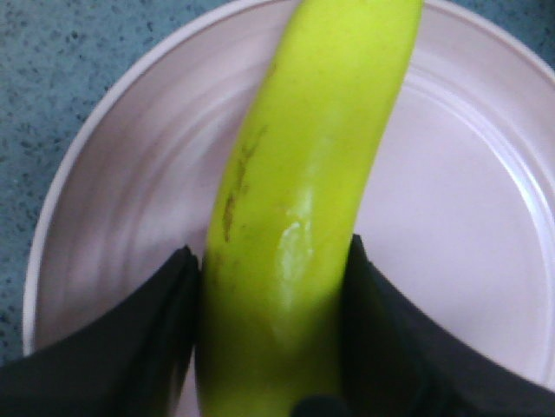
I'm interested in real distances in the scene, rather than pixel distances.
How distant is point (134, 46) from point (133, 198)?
0.188 ft

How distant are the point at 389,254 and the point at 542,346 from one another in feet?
0.209

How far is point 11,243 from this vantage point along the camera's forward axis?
0.453 ft

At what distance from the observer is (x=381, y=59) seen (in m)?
0.119

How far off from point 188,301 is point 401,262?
81mm

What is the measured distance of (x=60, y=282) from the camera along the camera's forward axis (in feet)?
0.394

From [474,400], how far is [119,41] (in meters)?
0.151

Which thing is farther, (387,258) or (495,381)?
(387,258)

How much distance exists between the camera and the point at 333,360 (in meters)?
0.111

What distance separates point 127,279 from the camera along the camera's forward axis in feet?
0.448

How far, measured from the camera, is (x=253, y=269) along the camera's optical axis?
105 millimetres

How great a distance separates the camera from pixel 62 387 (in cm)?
6.1

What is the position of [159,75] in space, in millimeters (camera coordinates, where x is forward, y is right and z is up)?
(130, -36, 35)

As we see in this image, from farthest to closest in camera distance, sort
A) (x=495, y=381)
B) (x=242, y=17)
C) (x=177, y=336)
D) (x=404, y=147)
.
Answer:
(x=404, y=147) > (x=242, y=17) > (x=177, y=336) > (x=495, y=381)

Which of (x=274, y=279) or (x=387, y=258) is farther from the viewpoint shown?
(x=387, y=258)

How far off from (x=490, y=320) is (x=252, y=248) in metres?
0.102

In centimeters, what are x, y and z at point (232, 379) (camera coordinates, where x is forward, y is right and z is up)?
(10.5, -1.1, -4.7)

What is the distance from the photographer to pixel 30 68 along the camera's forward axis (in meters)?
0.148

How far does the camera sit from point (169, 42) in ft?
0.422

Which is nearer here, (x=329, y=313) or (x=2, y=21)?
(x=329, y=313)

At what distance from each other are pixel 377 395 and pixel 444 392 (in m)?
0.026

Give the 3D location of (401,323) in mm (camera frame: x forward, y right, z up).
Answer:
(86, 25, -27)

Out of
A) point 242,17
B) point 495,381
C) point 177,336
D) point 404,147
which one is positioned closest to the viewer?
point 495,381
